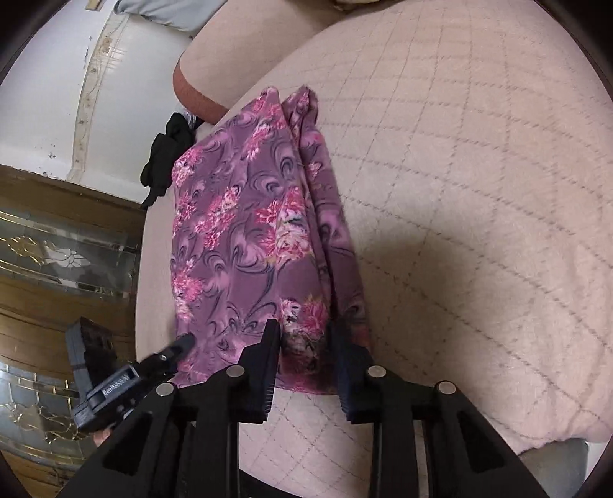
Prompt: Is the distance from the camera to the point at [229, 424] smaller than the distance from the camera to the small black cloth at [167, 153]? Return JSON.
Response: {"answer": true}

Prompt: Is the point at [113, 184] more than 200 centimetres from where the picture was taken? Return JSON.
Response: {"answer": false}

